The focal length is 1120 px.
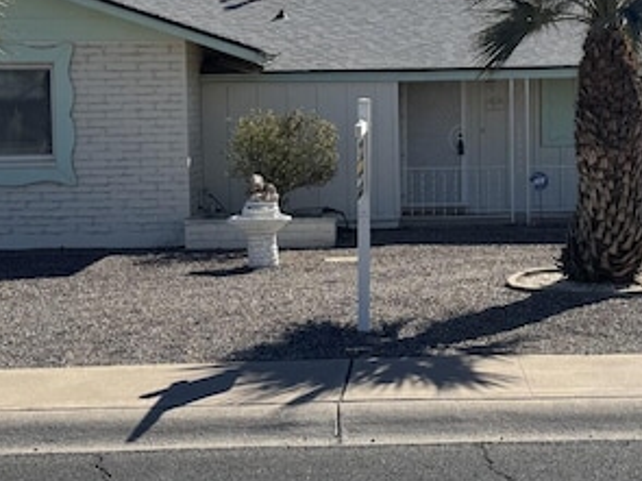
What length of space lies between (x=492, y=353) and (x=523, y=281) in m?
2.90

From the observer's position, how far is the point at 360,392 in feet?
22.9

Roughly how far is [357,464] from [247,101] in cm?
1098

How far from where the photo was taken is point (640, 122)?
33.5 ft

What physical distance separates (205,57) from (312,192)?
2501 millimetres

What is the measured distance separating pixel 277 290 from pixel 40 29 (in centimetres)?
568

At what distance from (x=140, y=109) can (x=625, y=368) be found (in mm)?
8889

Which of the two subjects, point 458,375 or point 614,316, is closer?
point 458,375

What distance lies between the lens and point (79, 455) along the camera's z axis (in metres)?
6.28

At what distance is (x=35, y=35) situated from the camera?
47.5ft

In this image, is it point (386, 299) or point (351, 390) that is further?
point (386, 299)

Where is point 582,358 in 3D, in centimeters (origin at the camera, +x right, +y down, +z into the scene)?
(181, 81, 774)

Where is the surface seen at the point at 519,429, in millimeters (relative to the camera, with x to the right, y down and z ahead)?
(1127, 1074, 6398)

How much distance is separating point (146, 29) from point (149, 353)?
7.11m

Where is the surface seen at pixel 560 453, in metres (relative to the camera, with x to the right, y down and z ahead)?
(1.27, 1.13, 5.97)

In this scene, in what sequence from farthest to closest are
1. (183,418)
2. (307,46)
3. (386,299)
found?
(307,46) → (386,299) → (183,418)

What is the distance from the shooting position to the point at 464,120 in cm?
1745

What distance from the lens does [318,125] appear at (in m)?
14.5

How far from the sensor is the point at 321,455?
607cm

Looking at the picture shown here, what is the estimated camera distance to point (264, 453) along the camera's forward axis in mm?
6162

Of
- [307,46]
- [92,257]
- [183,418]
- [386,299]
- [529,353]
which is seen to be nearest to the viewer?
[183,418]

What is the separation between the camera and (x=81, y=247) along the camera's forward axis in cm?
1499

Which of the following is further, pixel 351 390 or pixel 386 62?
pixel 386 62
